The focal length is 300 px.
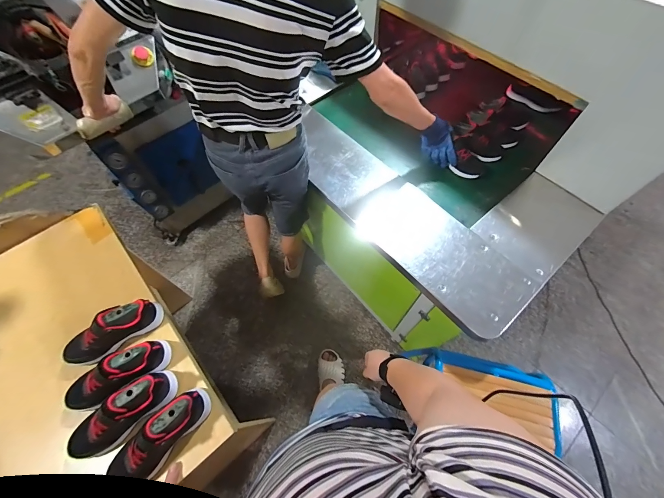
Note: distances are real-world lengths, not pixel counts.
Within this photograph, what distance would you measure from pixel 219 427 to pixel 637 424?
1770 mm

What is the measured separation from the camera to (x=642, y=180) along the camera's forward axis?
0.800 meters

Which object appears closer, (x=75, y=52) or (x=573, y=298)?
(x=75, y=52)

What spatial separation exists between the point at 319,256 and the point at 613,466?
148.6cm

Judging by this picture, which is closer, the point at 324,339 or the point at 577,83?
the point at 577,83

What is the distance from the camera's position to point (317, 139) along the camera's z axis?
1075 millimetres

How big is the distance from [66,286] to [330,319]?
3.313 ft

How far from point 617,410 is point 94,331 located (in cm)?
191.0

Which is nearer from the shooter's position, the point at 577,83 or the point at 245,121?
the point at 245,121

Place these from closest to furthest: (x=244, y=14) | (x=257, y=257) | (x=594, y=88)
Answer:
(x=244, y=14)
(x=594, y=88)
(x=257, y=257)

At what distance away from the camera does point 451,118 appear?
1429 millimetres

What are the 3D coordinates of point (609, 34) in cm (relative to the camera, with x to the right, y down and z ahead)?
(66.3, -51.1, 70.8)

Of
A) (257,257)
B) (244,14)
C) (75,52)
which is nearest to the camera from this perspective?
(244,14)

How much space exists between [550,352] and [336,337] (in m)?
1.055

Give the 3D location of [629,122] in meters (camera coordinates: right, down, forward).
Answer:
(0.762, -0.323, 0.757)

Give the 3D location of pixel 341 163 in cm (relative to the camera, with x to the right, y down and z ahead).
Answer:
(3.6, -30.0, 104.1)

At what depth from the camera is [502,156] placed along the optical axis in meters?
1.071

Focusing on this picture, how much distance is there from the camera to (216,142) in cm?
78.9

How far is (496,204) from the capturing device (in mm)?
966

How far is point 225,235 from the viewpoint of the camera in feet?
5.735

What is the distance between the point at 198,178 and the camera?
148.4 centimetres

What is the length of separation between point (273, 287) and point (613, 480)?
1.547 m

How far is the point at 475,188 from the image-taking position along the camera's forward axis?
3.310 feet
